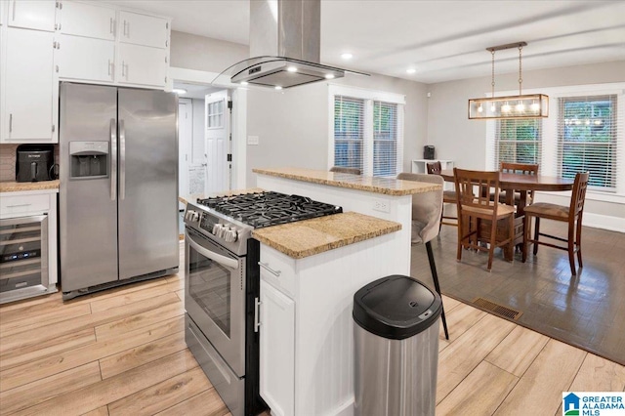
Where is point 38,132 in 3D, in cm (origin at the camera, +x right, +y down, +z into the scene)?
(-235, -65, 306)

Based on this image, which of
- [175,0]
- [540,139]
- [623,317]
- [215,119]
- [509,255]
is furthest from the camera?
[540,139]

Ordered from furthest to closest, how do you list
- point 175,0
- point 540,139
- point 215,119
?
point 540,139 > point 215,119 > point 175,0

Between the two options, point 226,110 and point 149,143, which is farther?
point 226,110

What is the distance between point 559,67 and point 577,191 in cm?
362

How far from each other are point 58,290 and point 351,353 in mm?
2952

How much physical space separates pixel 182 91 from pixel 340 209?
4.79m

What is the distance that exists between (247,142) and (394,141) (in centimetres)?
352

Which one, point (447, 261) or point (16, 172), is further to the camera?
point (447, 261)

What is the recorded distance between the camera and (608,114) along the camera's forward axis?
567 centimetres

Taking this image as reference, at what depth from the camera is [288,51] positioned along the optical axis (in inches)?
92.9

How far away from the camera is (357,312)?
5.08ft

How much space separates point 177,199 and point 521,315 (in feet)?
10.5

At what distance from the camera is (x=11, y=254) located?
2.94 metres

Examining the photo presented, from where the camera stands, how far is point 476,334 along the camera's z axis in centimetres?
254

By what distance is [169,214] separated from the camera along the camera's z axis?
351 centimetres

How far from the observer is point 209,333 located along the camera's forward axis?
2033 millimetres

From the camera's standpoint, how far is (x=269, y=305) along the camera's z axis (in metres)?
1.64

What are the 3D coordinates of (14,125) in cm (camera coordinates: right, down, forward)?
(-250, -69, 298)

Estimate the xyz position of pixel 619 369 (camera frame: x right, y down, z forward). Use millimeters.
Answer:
(1835, 966, 2131)

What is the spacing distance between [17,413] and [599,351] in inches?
134

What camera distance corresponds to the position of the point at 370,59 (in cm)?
552

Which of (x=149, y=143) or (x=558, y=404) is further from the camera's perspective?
(x=149, y=143)
